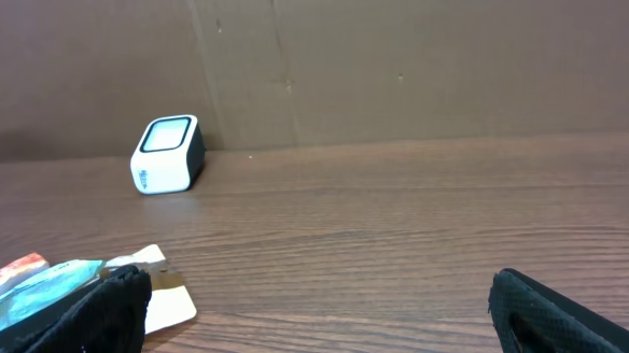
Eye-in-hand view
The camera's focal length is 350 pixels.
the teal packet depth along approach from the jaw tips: 162 mm
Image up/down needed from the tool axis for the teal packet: down
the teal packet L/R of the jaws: left
